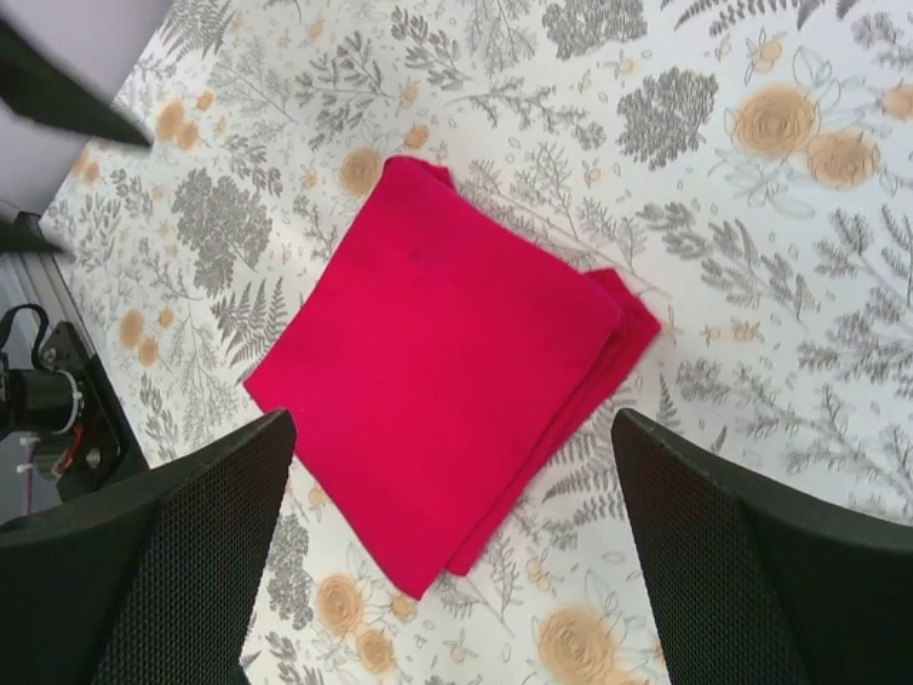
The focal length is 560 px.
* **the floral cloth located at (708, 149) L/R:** Right.
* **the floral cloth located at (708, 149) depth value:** 321 mm.
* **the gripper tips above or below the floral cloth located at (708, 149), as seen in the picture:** Below.
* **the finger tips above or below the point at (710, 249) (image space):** Below.
